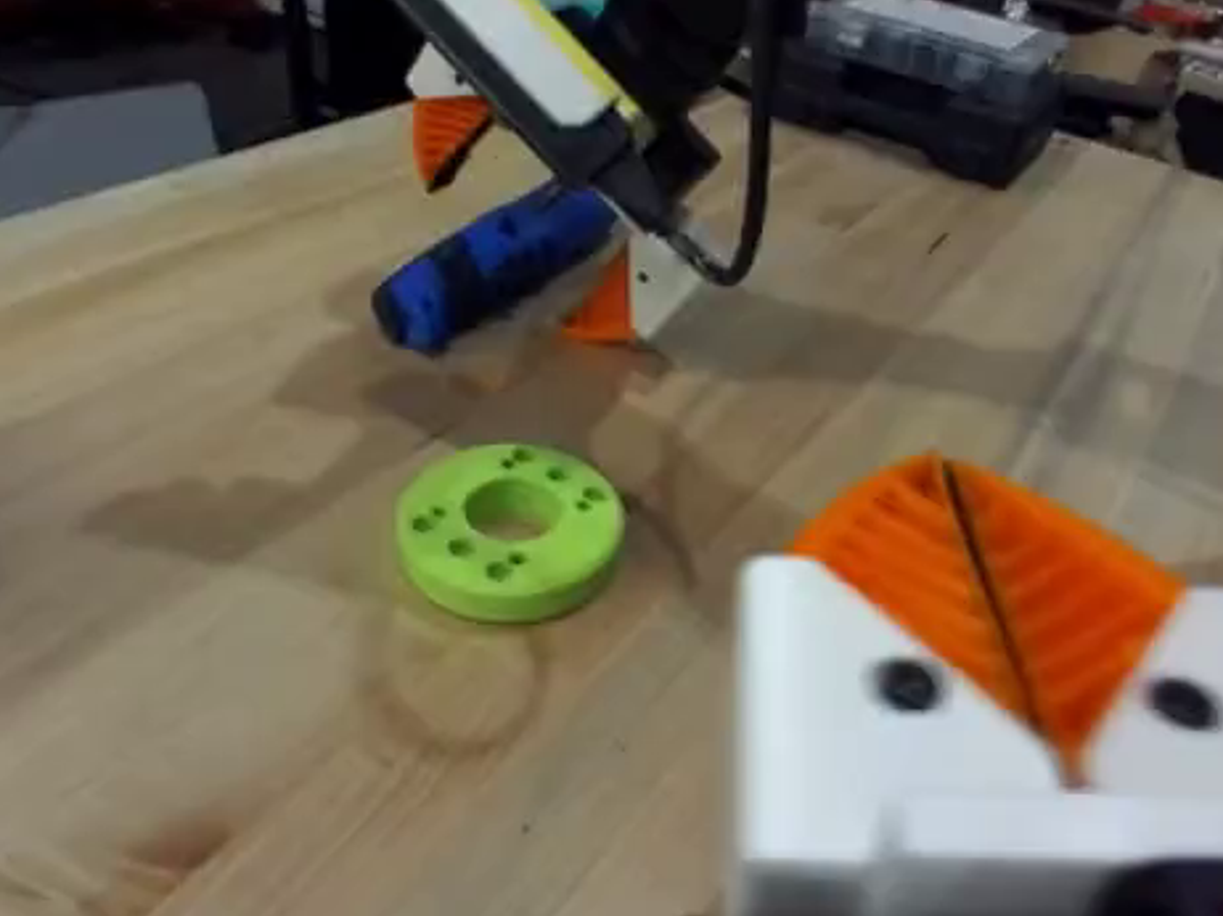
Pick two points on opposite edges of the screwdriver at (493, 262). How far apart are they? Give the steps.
Real size ~ 5.1 cm
Edges: (468, 223), (519, 303)
Apparent size = sqrt((519 - 468)**2 + (303 - 223)**2) = 95 px
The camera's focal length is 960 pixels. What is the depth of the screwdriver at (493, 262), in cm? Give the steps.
Depth = focal length * real size / apparent size = 960 * 5.1 / 95 = 51.5 cm
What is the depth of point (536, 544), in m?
0.37
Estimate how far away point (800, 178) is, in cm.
75.4
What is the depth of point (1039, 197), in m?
0.79
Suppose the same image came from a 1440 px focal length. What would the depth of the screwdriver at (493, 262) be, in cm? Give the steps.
Depth = focal length * real size / apparent size = 1440 * 5.1 / 95 = 77.3 cm
